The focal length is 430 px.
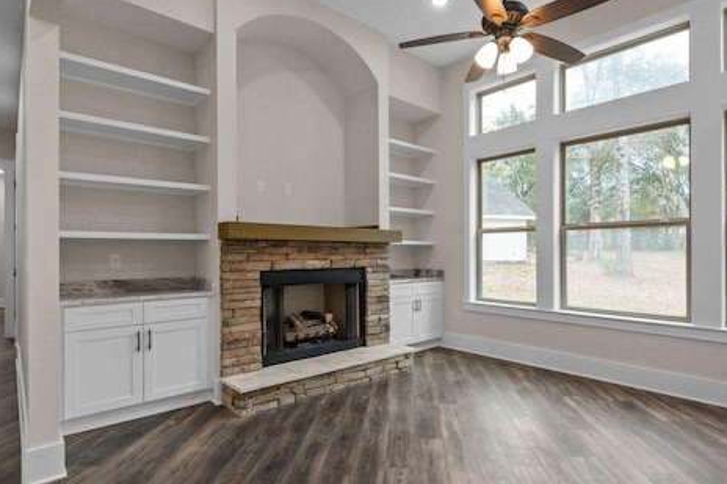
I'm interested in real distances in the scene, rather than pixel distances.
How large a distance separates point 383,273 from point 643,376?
271 cm

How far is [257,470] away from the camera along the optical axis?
254cm

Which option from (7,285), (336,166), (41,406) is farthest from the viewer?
(7,285)

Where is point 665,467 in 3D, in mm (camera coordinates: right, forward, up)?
(1749, 2372, -1305)

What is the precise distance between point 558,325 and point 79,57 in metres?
4.78

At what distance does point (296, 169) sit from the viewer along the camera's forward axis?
4.78 m

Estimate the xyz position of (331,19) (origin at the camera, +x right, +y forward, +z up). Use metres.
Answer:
(-0.31, 4.45, 2.28)

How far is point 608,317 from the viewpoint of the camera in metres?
4.01

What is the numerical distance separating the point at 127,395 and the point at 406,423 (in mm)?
2039

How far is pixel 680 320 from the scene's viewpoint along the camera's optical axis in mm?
3629

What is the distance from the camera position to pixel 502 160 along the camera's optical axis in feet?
17.0

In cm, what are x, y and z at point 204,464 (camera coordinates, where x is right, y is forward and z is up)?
(-93, 263, -132)

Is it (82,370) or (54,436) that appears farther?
(82,370)

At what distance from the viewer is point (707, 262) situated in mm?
3393

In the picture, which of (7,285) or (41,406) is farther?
(7,285)

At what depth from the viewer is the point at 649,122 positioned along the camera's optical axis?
379cm

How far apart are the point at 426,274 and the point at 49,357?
4.18 metres

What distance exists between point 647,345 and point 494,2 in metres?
3.24

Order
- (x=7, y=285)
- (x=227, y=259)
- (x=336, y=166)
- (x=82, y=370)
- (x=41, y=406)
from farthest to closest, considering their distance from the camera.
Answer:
(x=7, y=285), (x=336, y=166), (x=227, y=259), (x=82, y=370), (x=41, y=406)

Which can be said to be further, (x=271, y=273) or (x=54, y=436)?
(x=271, y=273)

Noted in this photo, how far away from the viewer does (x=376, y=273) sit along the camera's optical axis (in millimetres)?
4814

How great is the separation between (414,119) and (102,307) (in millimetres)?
4343

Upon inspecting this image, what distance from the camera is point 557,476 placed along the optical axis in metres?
2.33
